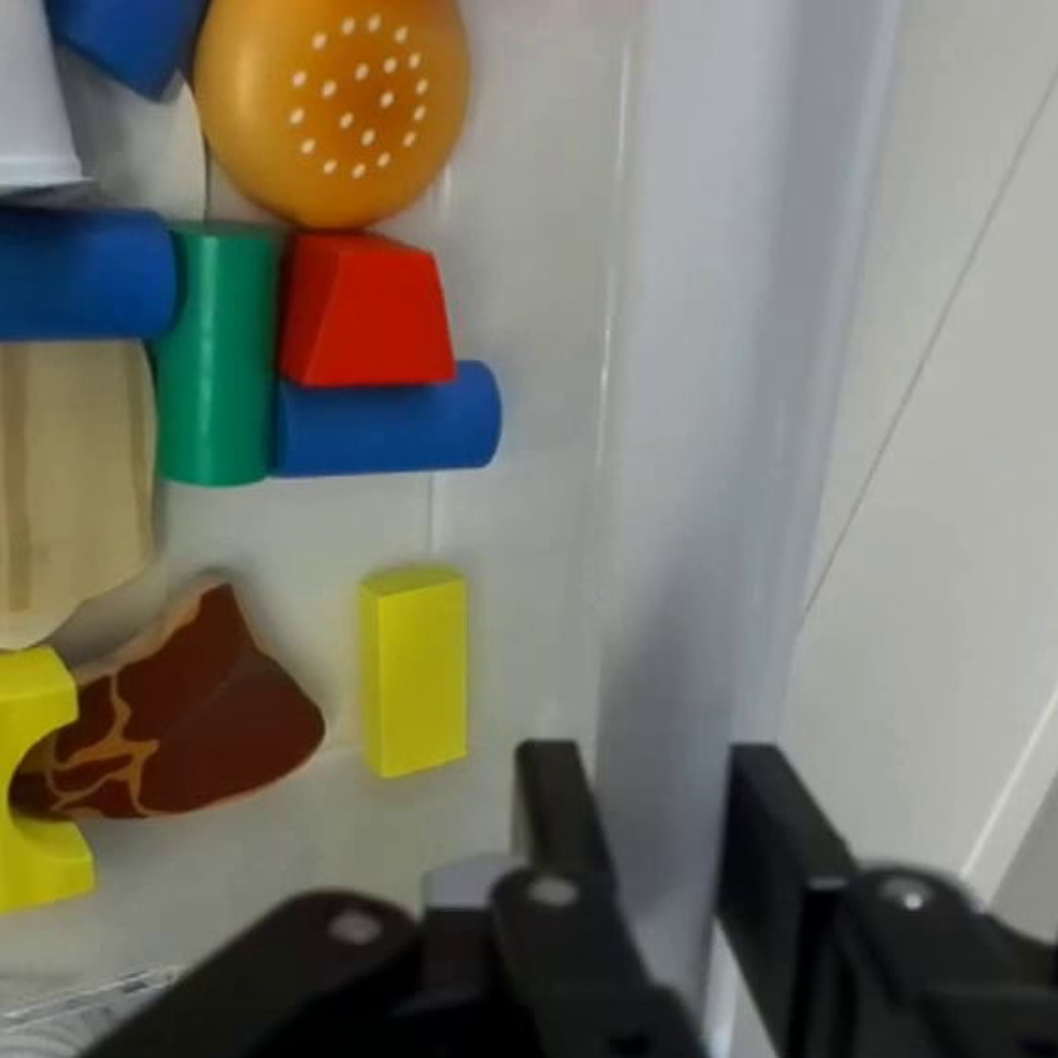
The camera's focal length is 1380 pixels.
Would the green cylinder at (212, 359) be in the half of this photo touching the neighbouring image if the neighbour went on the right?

no

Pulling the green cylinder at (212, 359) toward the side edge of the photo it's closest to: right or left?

left

